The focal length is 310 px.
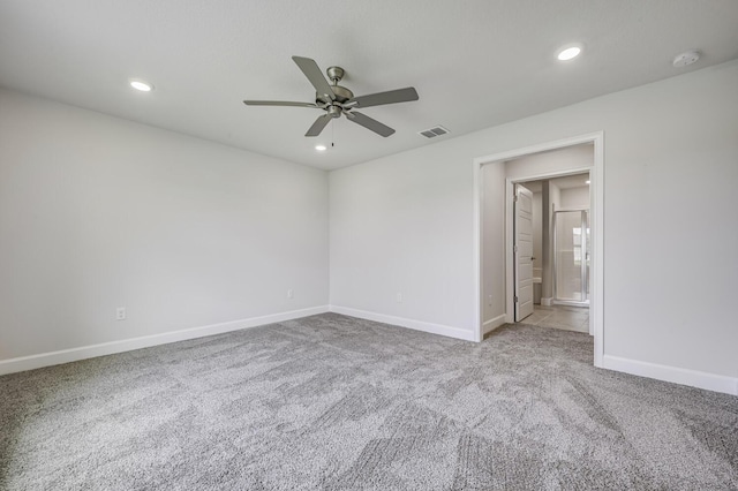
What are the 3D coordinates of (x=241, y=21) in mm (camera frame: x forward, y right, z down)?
(1986, -815, -1435)

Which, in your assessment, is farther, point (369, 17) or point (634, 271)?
point (634, 271)

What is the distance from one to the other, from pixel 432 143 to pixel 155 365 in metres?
4.09

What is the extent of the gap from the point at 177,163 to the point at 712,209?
5.34 meters

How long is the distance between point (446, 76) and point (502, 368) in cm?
268

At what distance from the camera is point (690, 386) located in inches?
99.0

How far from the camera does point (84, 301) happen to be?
3.19 meters

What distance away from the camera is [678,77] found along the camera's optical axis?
2592mm

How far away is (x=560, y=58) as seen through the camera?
235 centimetres

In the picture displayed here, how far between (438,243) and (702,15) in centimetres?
289

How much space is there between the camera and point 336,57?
7.61ft

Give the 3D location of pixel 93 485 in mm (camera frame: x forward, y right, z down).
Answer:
(1479, -1311, 1146)

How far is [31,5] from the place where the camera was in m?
1.84

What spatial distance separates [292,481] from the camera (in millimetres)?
1502

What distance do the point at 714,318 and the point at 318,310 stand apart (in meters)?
4.70

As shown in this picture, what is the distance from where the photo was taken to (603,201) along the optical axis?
9.61 ft

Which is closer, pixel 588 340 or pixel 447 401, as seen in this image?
pixel 447 401

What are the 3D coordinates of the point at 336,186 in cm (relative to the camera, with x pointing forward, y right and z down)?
(554, -59, -106)

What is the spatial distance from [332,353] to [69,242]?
2.88 meters

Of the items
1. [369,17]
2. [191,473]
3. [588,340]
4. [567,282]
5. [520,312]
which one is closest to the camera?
[191,473]

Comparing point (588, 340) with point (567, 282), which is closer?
point (588, 340)

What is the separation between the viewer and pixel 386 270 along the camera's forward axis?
4.81 m

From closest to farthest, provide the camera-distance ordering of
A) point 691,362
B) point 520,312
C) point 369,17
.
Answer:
point 369,17 → point 691,362 → point 520,312
